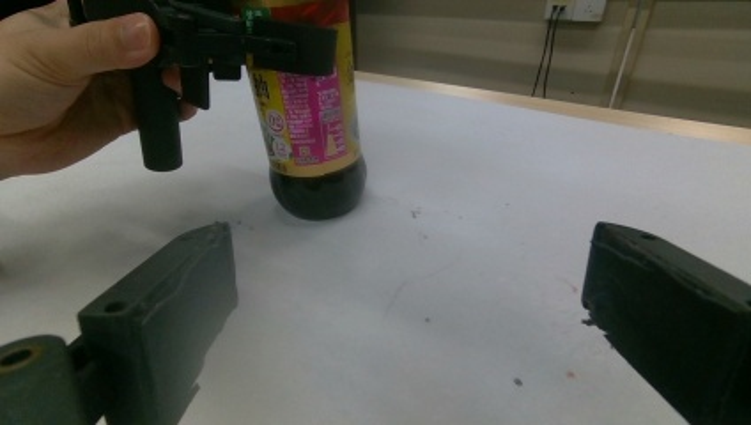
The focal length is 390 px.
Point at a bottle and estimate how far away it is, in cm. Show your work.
Pixel: (305, 105)
Endpoints: (260, 112), (355, 102)
Apparent size = √((355 - 260)² + (112 - 102)²) = 96 px
Actual size ≈ 5.4 cm
Depth = focal length · actual size / apparent size = 390 · 5.4 / 96 = 21.9 cm
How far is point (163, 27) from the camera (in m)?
0.162
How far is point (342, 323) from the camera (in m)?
0.187
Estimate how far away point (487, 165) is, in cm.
31.1
